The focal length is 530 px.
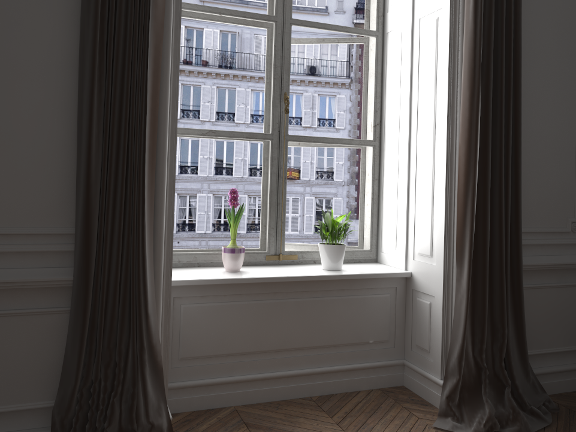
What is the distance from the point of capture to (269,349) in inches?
118

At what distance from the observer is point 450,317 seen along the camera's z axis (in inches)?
117

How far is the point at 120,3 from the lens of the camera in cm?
217

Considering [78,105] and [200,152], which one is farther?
[200,152]

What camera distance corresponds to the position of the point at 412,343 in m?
3.24

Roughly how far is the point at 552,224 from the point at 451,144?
0.88 meters

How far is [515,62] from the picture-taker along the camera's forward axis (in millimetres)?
2901

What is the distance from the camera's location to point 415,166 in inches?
126

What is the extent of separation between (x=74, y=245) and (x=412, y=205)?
1.93 meters

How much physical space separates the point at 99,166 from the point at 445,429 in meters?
2.08

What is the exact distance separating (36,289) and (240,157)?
4.06 meters

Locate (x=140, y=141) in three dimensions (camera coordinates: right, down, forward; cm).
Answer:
(-63, -32, 223)

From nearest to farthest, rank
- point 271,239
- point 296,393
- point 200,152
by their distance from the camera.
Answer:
point 296,393 → point 271,239 → point 200,152

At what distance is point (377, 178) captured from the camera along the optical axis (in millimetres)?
3529

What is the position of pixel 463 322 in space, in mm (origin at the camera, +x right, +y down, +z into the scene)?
(912, 552, 2827)

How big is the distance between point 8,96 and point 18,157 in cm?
25

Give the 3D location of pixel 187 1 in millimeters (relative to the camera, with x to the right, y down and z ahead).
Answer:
(-1133, -2424, 5804)

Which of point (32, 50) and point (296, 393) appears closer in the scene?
point (32, 50)

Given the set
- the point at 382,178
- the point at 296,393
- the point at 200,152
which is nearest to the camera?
the point at 296,393

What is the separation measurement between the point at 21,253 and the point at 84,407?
0.67 m

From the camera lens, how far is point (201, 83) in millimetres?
5939

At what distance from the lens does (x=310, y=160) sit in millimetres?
6338
